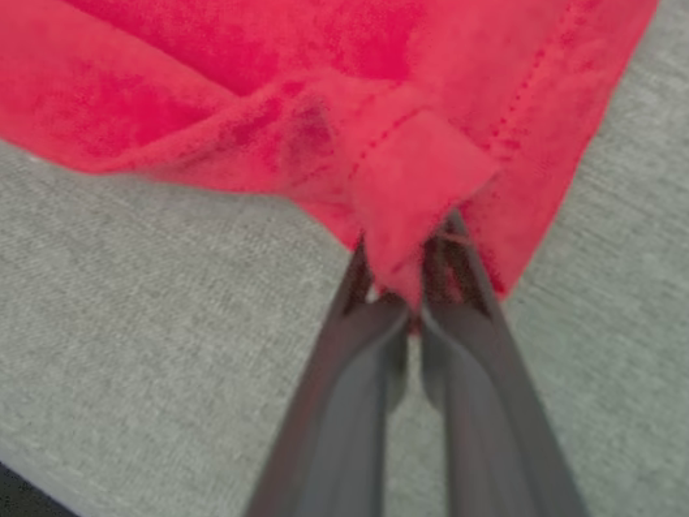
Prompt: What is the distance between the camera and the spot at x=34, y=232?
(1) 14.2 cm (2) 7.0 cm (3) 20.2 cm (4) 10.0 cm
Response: (1)

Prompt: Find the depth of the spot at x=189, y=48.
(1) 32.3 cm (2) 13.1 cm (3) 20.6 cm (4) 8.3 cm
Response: (2)

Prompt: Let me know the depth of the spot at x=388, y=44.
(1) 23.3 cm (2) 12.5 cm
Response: (2)

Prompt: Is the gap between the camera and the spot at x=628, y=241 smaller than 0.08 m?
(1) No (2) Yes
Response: (1)

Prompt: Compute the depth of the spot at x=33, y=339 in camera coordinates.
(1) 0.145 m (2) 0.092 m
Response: (1)

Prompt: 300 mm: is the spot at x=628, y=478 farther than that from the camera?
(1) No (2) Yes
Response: (1)

